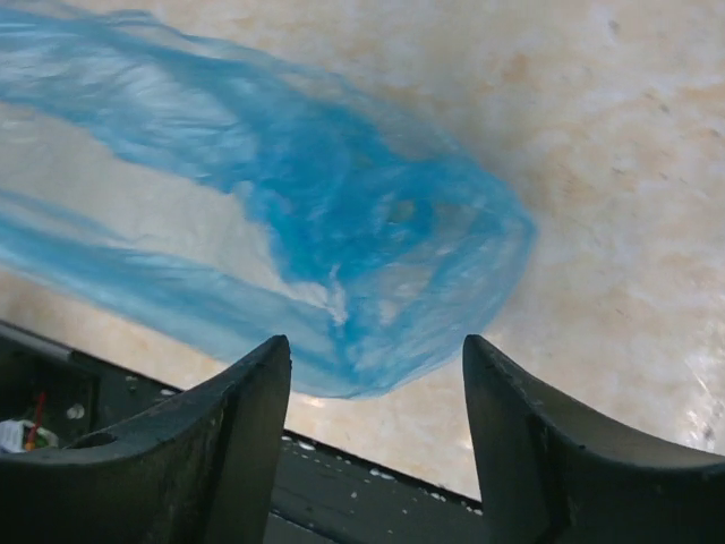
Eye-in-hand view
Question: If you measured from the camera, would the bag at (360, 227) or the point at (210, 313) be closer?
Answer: The bag at (360, 227) sits closer.

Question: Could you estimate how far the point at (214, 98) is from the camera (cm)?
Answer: About 39.1 centimeters from the camera.

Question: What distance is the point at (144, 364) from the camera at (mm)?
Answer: About 445 millimeters.

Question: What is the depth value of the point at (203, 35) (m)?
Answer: Somewhere near 0.402 meters.

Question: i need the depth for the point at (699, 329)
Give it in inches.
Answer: Estimated at 10.2 inches.

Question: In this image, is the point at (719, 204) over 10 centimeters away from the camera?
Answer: yep

